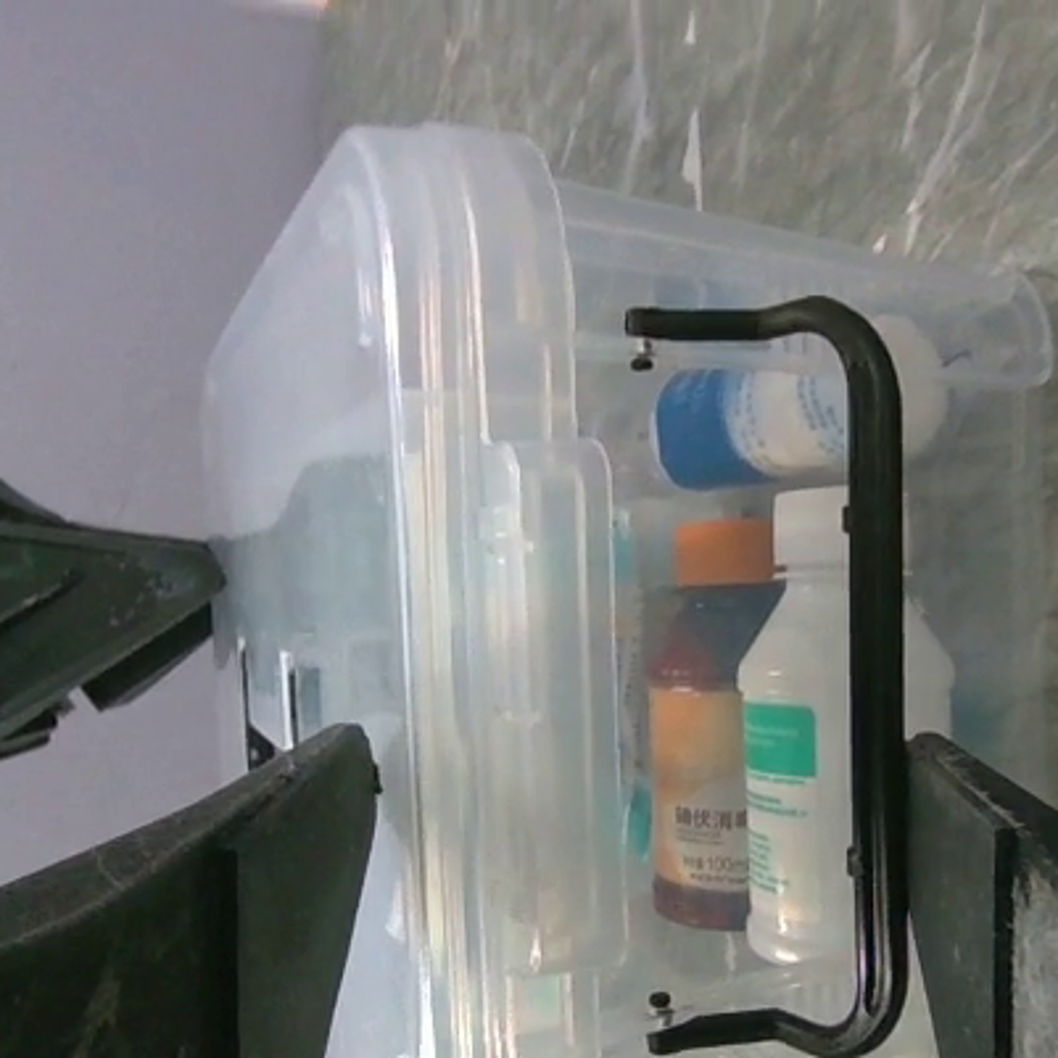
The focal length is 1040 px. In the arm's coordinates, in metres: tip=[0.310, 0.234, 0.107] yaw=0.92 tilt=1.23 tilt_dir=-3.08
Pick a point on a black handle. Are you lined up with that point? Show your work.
Black handle: pixel (874, 389)
Where the gripper would land if lowered vertically: (657, 742)
Gap right in the picture ≈ 0.017 m
Gap up in the picture ≈ 0.050 m
Picture right, in the arm's axes = (cos(yaw), sin(yaw)) = (cos(0.92), sin(0.92)) = (0.606, 0.796)
Picture up, in the arm's axes = (-sin(yaw), cos(yaw)) = (-0.796, 0.606)
Move = gap right × picture right + gap up × picture up = 0.017 × (0.606, 0.796) + 0.050 × (-0.796, 0.606) = (-0.029, 0.044) m
New position = tip + move = (0.310, 0.234) + (-0.029, 0.044) = (0.281, 0.278) m
Distance to move = √((-0.029)² + 0.044²) = 0.053 m
Lined up (within 0.02 m)? 0.053 ≥ 0.02, so no
